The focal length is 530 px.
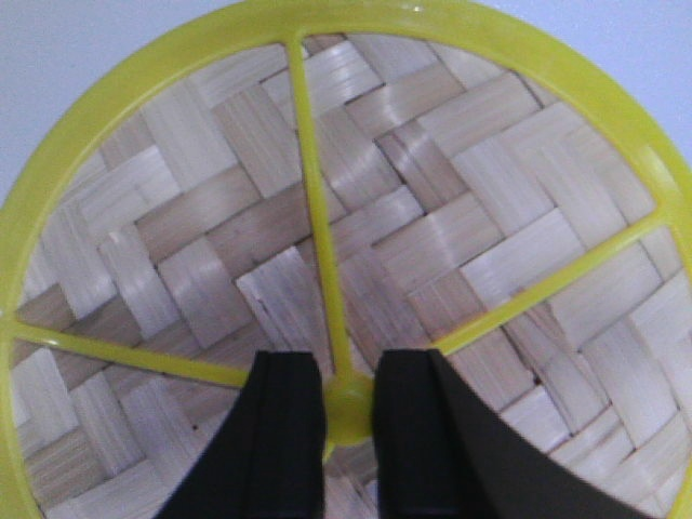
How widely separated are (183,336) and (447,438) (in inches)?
2.87

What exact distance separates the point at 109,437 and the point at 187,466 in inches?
0.84

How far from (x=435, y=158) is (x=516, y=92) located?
0.113ft

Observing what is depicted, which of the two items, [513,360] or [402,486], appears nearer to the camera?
[402,486]

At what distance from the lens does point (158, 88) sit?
0.496ft

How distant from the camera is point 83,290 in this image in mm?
140

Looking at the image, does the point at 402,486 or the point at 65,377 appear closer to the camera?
the point at 402,486

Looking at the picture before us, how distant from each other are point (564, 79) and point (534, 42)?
14mm

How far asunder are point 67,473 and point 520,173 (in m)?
0.139

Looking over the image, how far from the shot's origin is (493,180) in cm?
14.6

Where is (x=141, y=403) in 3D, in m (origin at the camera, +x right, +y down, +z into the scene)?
(-0.049, 0.038, 0.130)

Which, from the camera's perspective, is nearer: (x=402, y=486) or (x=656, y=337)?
(x=402, y=486)

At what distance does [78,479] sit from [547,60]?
0.550ft

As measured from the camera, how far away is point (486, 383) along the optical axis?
0.427 feet

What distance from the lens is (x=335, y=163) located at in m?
0.142

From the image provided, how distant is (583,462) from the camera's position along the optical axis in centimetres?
13.0

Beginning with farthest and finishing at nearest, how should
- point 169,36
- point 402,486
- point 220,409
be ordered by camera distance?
point 169,36, point 220,409, point 402,486

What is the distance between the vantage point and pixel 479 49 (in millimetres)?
157

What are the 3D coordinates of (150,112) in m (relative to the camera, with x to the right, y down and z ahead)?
(-0.054, -0.038, 0.150)

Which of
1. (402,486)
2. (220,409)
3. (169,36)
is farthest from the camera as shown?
(169,36)

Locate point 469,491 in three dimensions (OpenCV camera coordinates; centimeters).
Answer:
(1.8, 3.4, 7.5)

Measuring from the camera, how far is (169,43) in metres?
0.151

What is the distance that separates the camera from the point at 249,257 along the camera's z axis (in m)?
0.136
